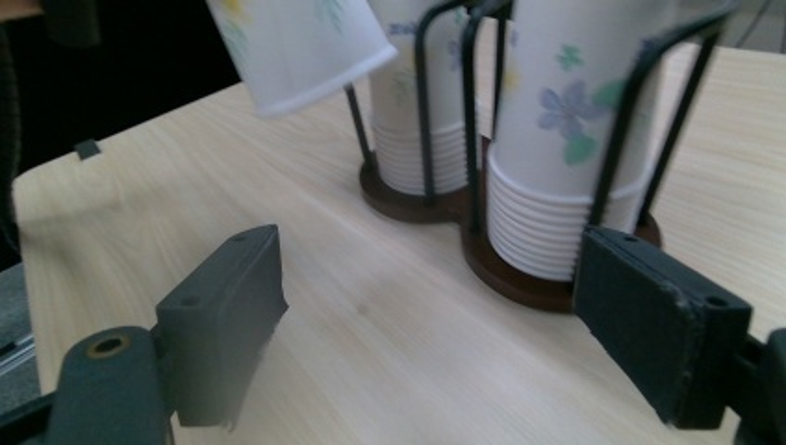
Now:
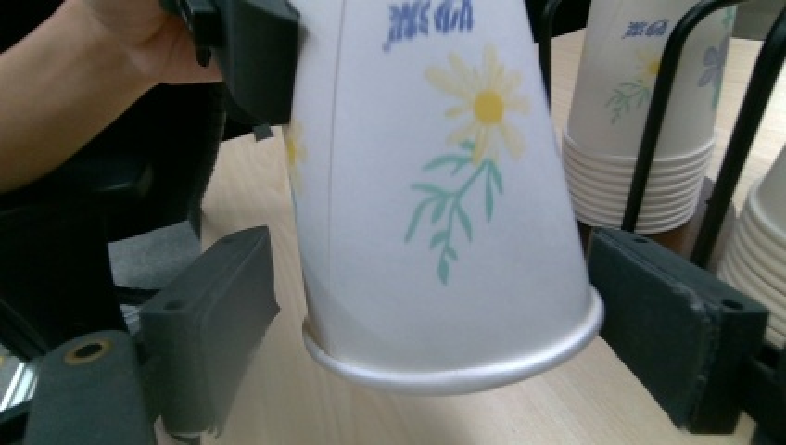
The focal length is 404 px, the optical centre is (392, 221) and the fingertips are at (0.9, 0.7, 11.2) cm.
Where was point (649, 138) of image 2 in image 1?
[423, 117]
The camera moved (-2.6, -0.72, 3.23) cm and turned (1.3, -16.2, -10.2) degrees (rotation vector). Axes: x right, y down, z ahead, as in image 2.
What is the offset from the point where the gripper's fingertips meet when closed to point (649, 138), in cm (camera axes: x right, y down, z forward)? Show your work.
Match in image 1: (423, 117)
Lens distortion: small
Without the rotation = (423, 117) rotated by (-1.3, 16.2, 10.2) degrees = (562, 138)
Shift in x = 562 − 649 = -87 px
Pixels from centre = 562 − 392 = 170 px
Depth = (focal length × move right − pixels from centre × move ahead) / shift = (404 × (-2.6) − 170 × 3.23) / (-87) = (-1050.4 − 549.1) / (-87) = -1599.5 / (-87) = 18.4 cm
Right of the camera = (x − centre x) × depth / focal length = (649 − 392) × 18.4 / 404 = 11.7 cm
Down from the camera = (y − centre y) × depth / focal length = (138 − 221) × 18.4 / 404 = -3.8 cm
From the fingertips = (right, down, depth) − fingertips = (11.7, -3.8, 18.4) − (0.9, 0.7, 11.2) = (10.8, -4.5, 7.2) cm
Between the fingers? no
